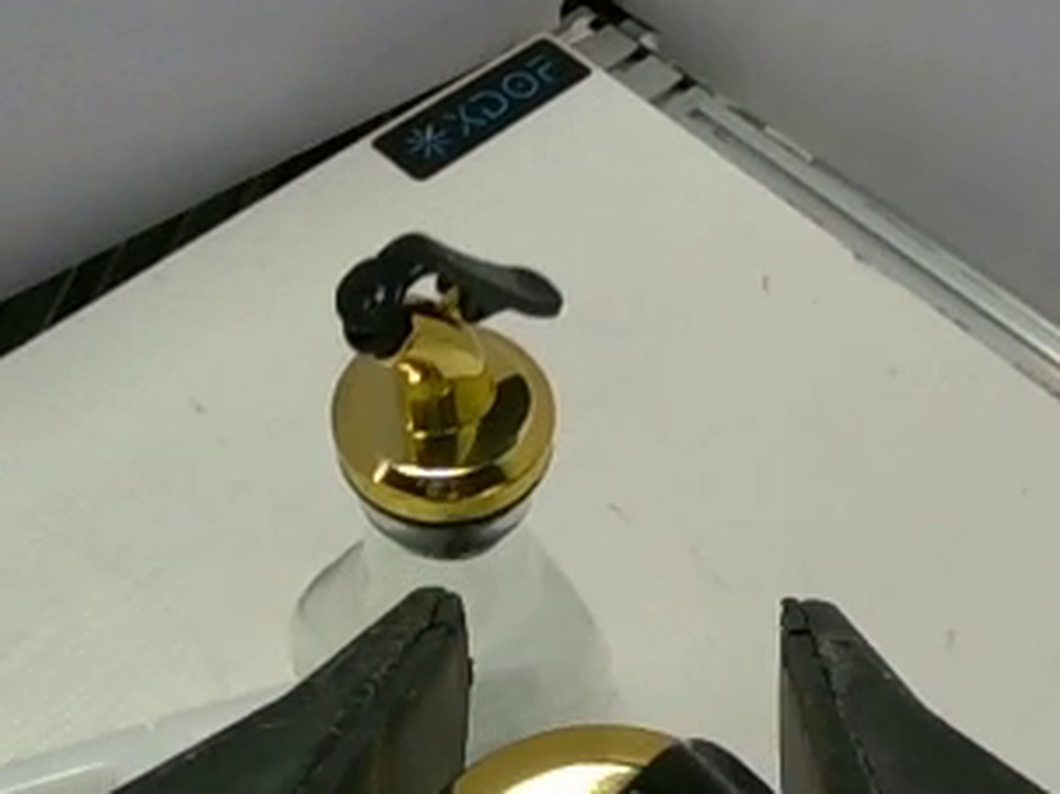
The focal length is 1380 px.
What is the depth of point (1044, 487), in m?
0.547
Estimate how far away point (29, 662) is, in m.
0.461
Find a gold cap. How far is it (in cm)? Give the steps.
Location: (446, 414)
Opposite edges: (341, 380), (547, 386)
Size in pixels = √((547 - 341)² + (386 - 380)²) = 206 px
True size ≈ 3.2 cm
Depth = focal length × true size / size in pixels = 1380 × 3.2 / 206 = 21.4 cm
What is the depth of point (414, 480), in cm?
20.9
